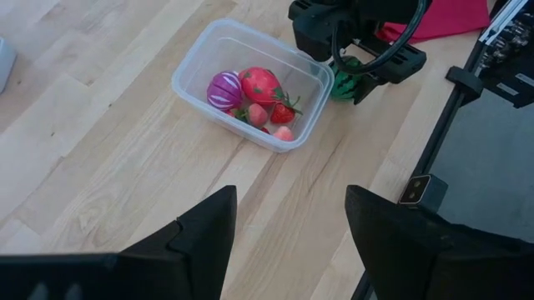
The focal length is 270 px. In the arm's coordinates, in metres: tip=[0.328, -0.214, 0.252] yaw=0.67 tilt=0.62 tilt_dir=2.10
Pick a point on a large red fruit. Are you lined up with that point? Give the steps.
Large red fruit: pixel (260, 84)
Going straight down, the gripper lands at: (258, 217)
Gap right in the picture ≈ 0.000 m
Gap up in the picture ≈ 0.169 m
Picture right, in the arm's axes = (cos(yaw), sin(yaw)) = (cos(0.67), sin(0.67)) = (0.784, 0.621)
Picture up, in the arm's axes = (-sin(yaw), cos(yaw)) = (-0.621, 0.784)
Move = gap right × picture right + gap up × picture up = 0.000 × (0.784, 0.621) + 0.169 × (-0.621, 0.784) = (-0.105, 0.132) m
Goal = tip + move = (0.328, -0.214) + (-0.105, 0.132) = (0.223, -0.082) m
Distance to move = √((-0.105)² + 0.132²) = 0.169 m
Lined up (within 0.02 m)? 0.169 ≥ 0.02, so no
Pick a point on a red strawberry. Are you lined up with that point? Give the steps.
Red strawberry: pixel (256, 113)
Going straight down, the gripper lands at: (258, 217)
Gap right in the picture ≈ -0.004 m
Gap up in the picture ≈ 0.136 m
Picture right, in the arm's axes = (cos(yaw), sin(yaw)) = (cos(0.67), sin(0.67)) = (0.784, 0.621)
Picture up, in the arm's axes = (-sin(yaw), cos(yaw)) = (-0.621, 0.784)
Move = gap right × picture right + gap up × picture up = -0.004 × (0.784, 0.621) + 0.136 × (-0.621, 0.784) = (-0.088, 0.104) m
Goal = tip + move = (0.328, -0.214) + (-0.088, 0.104) = (0.240, -0.110) m
Distance to move = √((-0.088)² + 0.104²) = 0.136 m
Lined up (within 0.02 m)? 0.136 ≥ 0.02, so no
